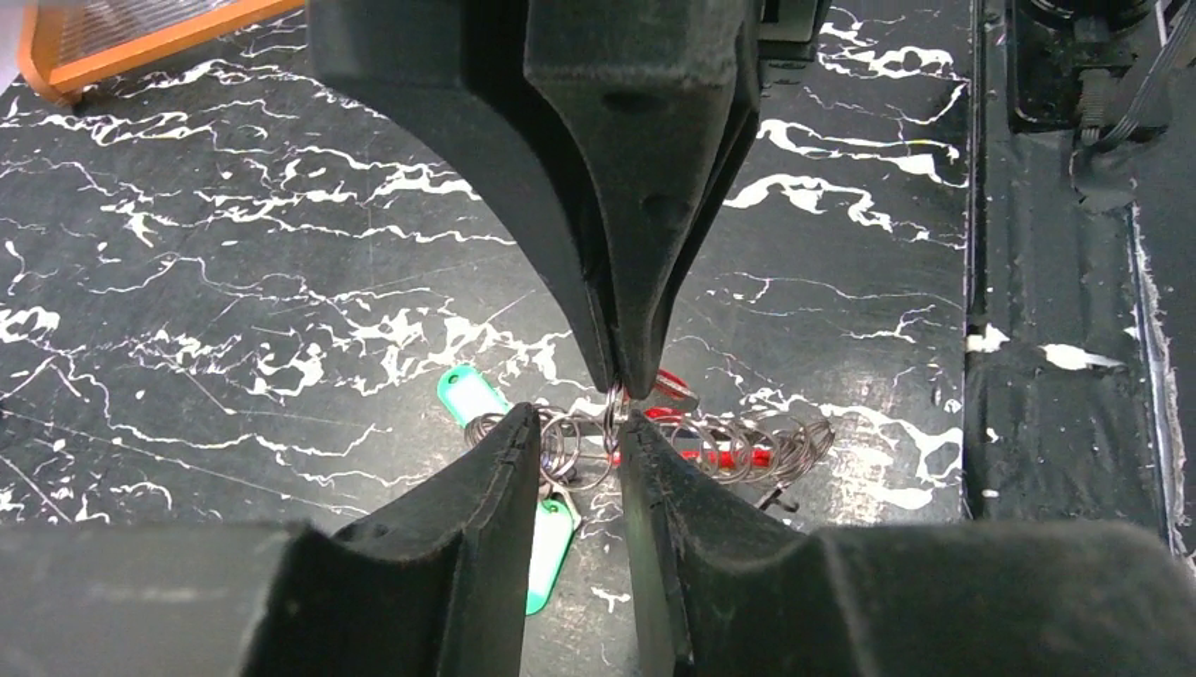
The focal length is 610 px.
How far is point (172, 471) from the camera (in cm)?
31.1
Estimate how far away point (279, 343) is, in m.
0.336
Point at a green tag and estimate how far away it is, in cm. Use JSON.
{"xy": [471, 401], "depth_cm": 30.2}
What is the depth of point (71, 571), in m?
0.031
